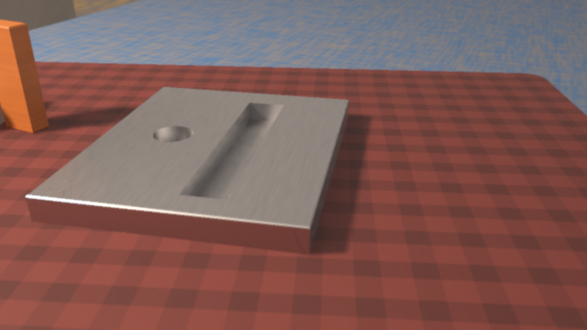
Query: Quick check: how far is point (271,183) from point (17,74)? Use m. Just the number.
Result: 0.160
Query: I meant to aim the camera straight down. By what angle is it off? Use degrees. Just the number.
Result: 63
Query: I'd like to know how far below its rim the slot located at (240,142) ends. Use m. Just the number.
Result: 0.010
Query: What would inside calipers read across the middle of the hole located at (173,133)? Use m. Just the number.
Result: 0.020
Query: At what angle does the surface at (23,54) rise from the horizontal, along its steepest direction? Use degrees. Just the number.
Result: 90
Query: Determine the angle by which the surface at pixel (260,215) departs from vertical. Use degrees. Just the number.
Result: 90
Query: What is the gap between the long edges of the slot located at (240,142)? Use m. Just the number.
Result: 0.020
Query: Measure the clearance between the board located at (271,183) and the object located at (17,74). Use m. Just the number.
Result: 0.051
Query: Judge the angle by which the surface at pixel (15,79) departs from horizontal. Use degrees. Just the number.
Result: 90
